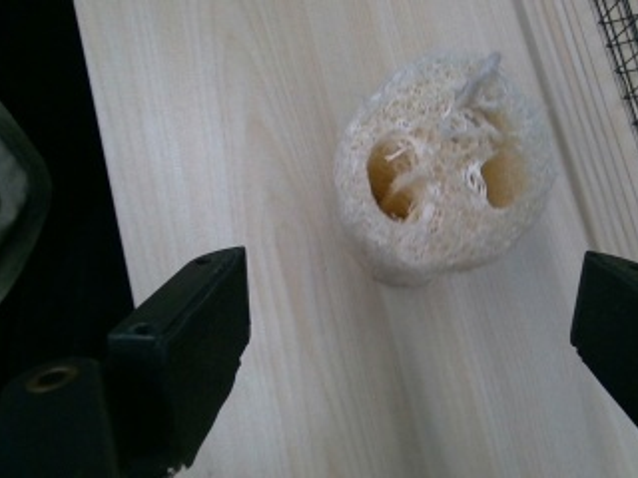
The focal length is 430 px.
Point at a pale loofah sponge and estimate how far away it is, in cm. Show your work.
Position in the image: (443, 174)
Edges: (341, 216), (541, 117)
Span in pixels = sqrt((541 - 341)^2 + (216 - 117)^2) = 223 px
Actual span ≈ 6.4 cm
Distance = focal length * actual span / span in pixels = 430 * 6.4 / 223 = 12.3 cm
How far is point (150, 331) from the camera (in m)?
0.065
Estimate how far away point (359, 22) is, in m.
0.207
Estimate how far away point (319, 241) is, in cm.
19.5
